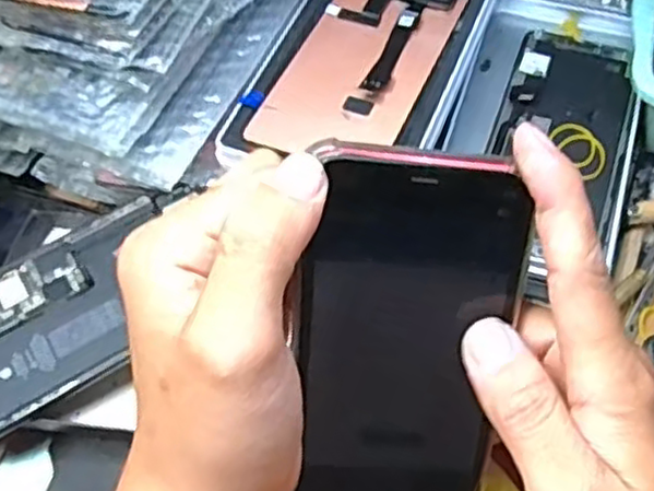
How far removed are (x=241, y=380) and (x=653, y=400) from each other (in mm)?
127

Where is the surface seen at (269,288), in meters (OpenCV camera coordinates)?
(-0.015, 0.012, 0.214)

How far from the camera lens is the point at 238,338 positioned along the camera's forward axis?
211 mm

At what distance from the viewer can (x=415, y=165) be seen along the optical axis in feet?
0.77

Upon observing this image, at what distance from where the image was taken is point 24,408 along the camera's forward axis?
1.177ft

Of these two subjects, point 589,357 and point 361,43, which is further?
point 361,43

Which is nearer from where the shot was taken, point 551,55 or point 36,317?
point 36,317

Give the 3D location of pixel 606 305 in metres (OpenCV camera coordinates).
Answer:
(0.087, 0.019, 0.227)

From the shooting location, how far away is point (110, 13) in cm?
34.1

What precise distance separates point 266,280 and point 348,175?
0.04 m

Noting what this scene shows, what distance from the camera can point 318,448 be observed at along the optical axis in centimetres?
28.3

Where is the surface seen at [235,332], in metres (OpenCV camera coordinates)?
(-0.024, 0.024, 0.211)

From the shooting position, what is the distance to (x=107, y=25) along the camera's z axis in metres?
0.35

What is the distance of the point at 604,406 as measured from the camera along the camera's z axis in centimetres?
22.8

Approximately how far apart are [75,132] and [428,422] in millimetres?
217

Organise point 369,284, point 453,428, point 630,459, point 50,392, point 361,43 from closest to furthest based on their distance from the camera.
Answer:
point 630,459 → point 369,284 → point 453,428 → point 50,392 → point 361,43

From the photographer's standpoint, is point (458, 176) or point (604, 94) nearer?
point (458, 176)

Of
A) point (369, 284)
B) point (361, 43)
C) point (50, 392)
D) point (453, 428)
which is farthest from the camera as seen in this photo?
point (361, 43)

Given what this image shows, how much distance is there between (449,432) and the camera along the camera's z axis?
284mm

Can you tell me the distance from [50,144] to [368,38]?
0.17 metres

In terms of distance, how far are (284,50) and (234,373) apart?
25.0cm

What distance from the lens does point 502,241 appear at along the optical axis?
24.6 centimetres

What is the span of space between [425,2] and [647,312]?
0.21 meters
